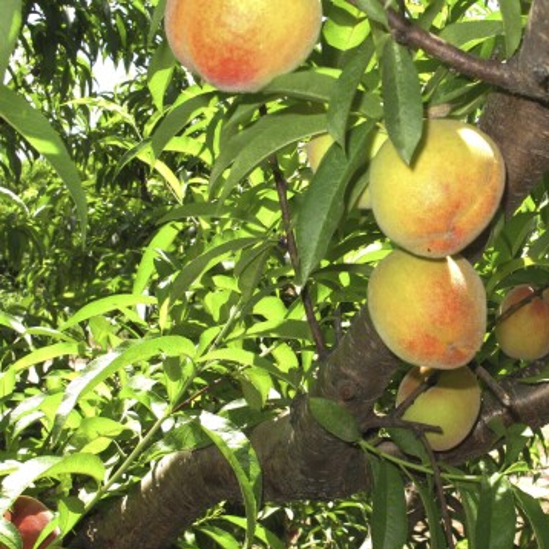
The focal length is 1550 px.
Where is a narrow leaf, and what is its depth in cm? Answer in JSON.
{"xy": [239, 466], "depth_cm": 88.7}
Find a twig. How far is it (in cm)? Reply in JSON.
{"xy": [293, 249], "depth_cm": 94.8}
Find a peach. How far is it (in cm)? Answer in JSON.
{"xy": [437, 189], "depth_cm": 77.4}
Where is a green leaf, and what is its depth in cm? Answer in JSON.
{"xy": [325, 201], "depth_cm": 76.0}
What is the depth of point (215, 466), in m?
1.03
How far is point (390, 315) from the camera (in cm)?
85.6
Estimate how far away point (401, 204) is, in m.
0.78
